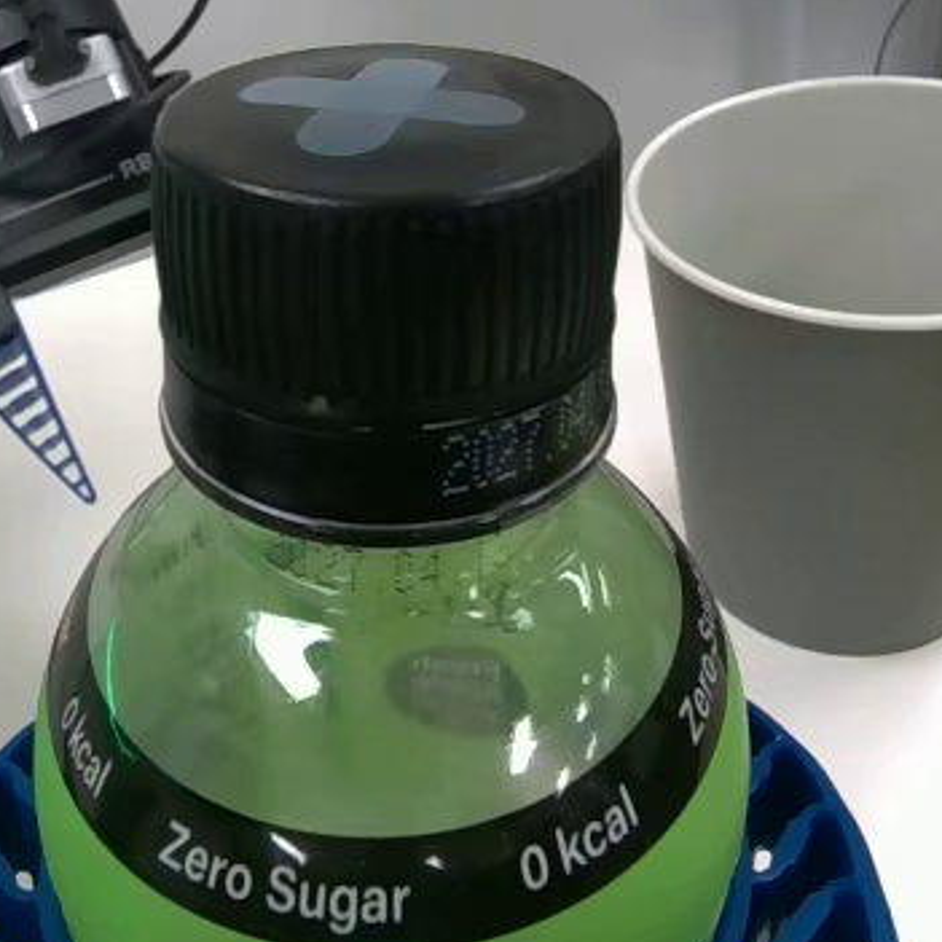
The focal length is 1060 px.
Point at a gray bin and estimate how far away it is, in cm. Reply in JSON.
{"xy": [865, 393], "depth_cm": 40.7}
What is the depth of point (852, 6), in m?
2.170
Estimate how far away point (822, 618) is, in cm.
51.8
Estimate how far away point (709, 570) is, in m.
0.569
